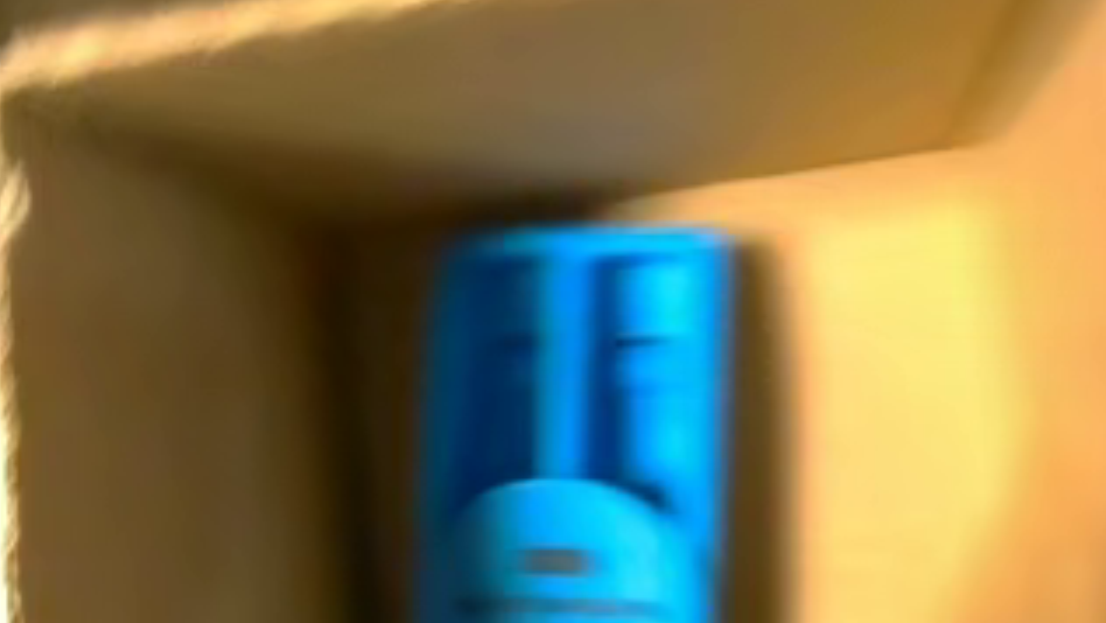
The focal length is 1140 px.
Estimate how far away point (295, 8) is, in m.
0.13
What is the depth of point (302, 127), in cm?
16.2
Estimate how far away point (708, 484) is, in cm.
20.1
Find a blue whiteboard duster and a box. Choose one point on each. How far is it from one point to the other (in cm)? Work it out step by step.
Blue whiteboard duster: pixel (575, 365), depth ≈ 20.5 cm
Box: pixel (1034, 250), depth ≈ 21.6 cm
Difference across the image ≈ 8.8 cm
Depth difference = 21.6 − 20.5 = 1.1 cm
Straight-line distance = √(difference across the image² + depth difference²) = √(8.8² + 1.1²) = 8.9 cm
